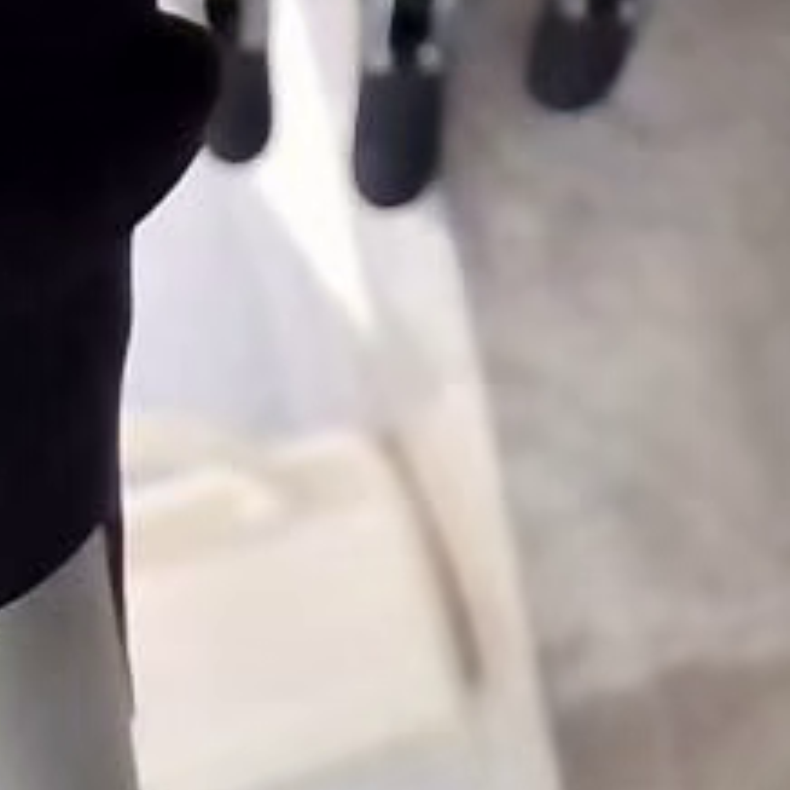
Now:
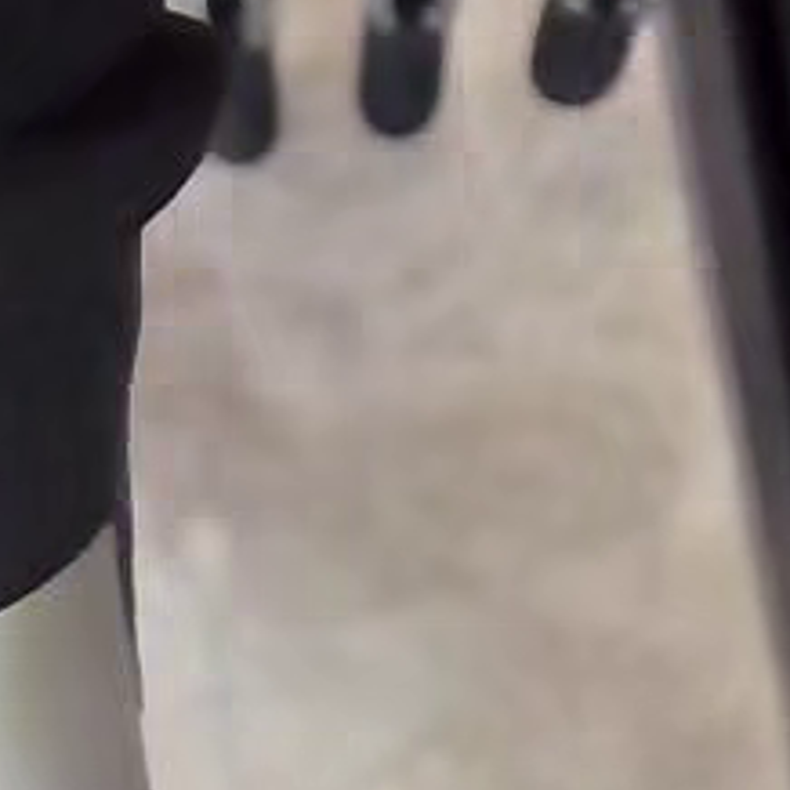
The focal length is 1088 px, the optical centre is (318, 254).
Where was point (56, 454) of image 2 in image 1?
on the gripper
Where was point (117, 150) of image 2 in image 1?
on the gripper
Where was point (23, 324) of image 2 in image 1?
on the gripper
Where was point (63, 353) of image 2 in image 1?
on the gripper
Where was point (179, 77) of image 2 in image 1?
on the gripper
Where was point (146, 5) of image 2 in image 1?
on the gripper
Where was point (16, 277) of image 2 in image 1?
on the gripper
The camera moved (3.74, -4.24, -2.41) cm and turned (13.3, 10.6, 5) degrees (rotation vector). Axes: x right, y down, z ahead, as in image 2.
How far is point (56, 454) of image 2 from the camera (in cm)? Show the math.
Match in image 1: it moves with the camera, so can't triangulate
Estimated depth ≈ 7.2 cm
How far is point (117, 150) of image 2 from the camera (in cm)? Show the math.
Match in image 1: it moves with the camera, so can't triangulate
Estimated depth ≈ 6.3 cm
